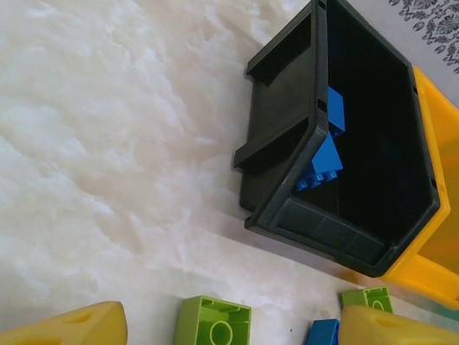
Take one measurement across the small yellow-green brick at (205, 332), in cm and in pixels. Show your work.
Actual size ≈ 3.8 cm
Edges: (175, 329), (249, 337)
Apparent size = √((249 - 175)² + (337 - 329)²) = 74 px
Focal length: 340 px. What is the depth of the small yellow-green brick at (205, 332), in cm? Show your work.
Distance = focal length × actual size / apparent size = 340 × 3.8 / 74 = 17.5 cm
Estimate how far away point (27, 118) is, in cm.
16.6
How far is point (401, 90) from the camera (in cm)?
28.0
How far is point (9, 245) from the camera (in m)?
0.144
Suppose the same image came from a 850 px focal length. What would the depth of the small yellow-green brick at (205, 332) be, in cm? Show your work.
Distance = focal length × actual size / apparent size = 850 × 3.8 / 74 = 43.6 cm
